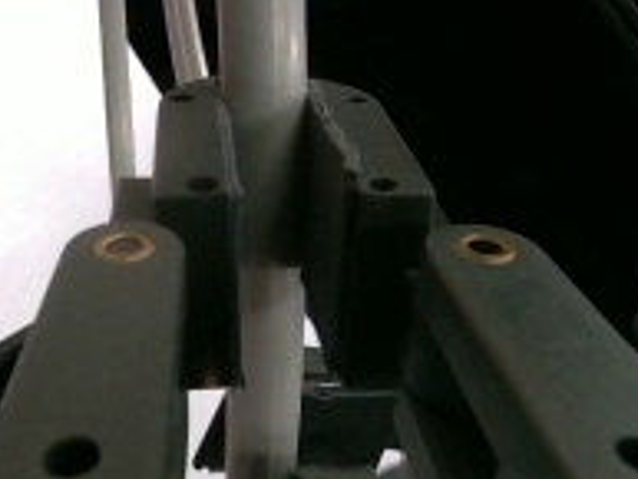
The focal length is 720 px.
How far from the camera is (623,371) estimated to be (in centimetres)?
6.7

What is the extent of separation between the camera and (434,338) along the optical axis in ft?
0.27

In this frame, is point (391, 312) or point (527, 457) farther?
point (391, 312)

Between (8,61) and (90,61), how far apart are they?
0.09m

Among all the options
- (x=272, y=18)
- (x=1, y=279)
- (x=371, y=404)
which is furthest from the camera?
(x=1, y=279)

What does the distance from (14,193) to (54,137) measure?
0.06 m

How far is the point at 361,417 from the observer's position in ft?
0.46

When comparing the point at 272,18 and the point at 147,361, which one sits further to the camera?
the point at 272,18

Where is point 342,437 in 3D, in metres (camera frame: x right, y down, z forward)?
(0.004, 0.038, 0.141)

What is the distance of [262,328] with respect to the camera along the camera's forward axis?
11.2 centimetres

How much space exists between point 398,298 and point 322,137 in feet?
0.09

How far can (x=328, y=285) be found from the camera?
96mm

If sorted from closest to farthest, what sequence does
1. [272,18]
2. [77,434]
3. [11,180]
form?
[77,434] → [272,18] → [11,180]

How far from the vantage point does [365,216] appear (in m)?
0.09

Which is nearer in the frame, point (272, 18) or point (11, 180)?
point (272, 18)

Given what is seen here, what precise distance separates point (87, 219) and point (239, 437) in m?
0.28

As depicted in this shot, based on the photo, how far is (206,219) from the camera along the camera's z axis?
3.35 inches

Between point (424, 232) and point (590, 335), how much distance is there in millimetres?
24

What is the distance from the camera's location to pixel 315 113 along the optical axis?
4.22 inches

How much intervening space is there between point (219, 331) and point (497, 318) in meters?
0.03

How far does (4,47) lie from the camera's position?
0.39 meters

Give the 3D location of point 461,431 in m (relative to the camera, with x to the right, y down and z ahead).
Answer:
(0.015, 0.021, 0.081)

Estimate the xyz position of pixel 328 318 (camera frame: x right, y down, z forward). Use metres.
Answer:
(0.001, 0.010, 0.097)
